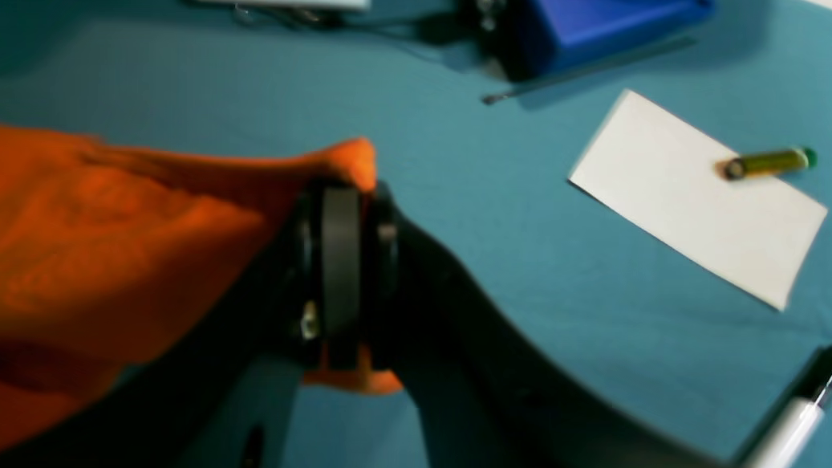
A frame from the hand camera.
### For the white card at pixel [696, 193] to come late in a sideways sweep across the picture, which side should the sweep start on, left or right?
Left

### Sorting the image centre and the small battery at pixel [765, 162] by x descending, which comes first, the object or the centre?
The object

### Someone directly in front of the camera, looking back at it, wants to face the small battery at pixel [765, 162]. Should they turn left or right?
Left

